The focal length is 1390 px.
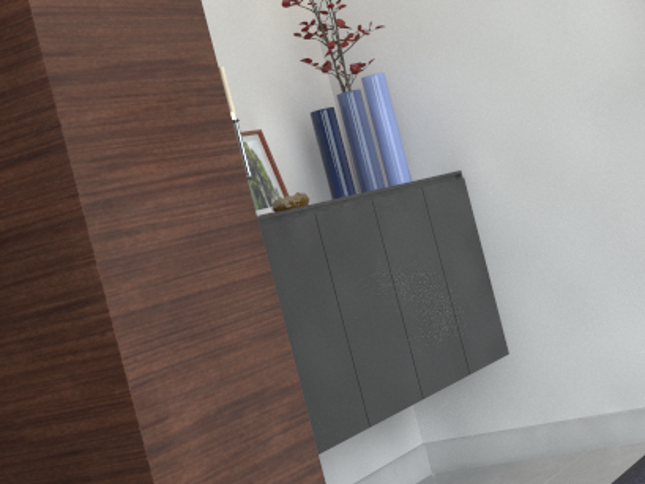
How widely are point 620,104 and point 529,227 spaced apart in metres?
0.48

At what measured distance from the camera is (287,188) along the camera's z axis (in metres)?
4.15

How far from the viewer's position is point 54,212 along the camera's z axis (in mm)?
2836

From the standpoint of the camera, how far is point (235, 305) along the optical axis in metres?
3.13

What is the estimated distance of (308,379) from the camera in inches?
132

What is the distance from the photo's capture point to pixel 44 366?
2.91 m

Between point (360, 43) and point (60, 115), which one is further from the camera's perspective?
point (360, 43)

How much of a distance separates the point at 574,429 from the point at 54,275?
1911 mm

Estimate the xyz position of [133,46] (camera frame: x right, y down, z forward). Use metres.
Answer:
(-0.40, -0.42, 3.02)

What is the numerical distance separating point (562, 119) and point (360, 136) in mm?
606

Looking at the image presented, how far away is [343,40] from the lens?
4.31 m

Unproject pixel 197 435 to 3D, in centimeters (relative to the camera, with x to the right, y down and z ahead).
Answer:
(-25, 40, 294)

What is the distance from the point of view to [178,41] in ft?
10.3

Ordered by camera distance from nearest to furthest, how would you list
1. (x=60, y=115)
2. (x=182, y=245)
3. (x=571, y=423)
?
(x=60, y=115)
(x=182, y=245)
(x=571, y=423)

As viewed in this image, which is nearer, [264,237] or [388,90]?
[264,237]

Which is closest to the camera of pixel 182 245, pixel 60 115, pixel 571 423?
pixel 60 115

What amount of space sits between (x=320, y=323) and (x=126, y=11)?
0.91m

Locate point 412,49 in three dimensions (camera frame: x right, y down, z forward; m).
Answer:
(0.28, -0.59, 4.29)

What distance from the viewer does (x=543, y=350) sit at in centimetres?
420

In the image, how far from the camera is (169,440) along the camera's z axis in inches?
113

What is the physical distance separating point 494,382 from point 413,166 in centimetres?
72

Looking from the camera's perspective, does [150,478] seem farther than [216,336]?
No

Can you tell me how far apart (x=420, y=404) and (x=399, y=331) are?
2.57ft
